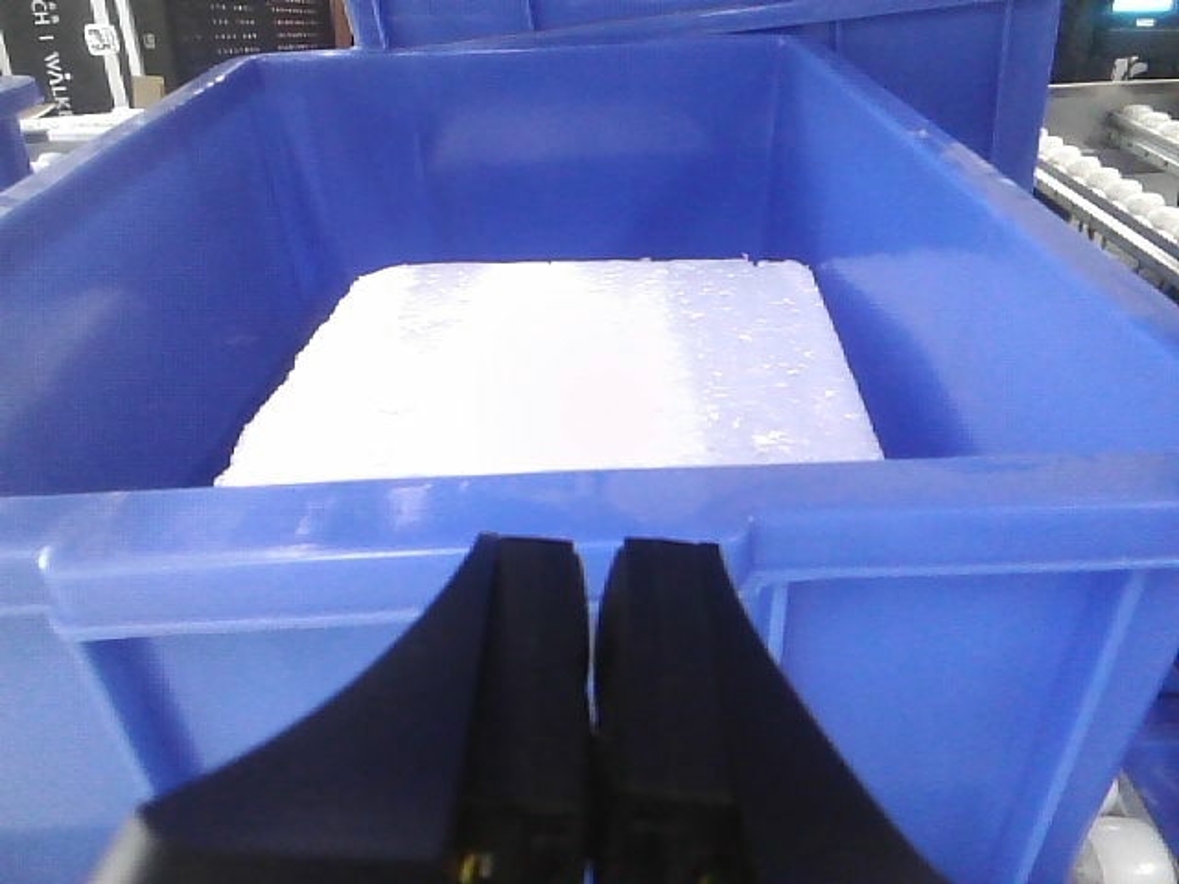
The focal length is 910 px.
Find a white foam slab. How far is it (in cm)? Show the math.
Location: (448, 369)
Edge pixels: (289, 376), (843, 354)
Size in pixels = sqrt((843 - 289)**2 + (376 - 354)**2) = 554 px
True size ~ 24.1 cm
Depth = focal length * true size / size in pixels = 910 * 24.1 / 554 = 39.6 cm
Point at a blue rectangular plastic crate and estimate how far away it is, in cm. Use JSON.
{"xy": [964, 597], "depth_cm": 18.4}
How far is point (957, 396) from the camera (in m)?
0.306
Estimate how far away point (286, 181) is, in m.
0.582
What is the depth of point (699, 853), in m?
0.076
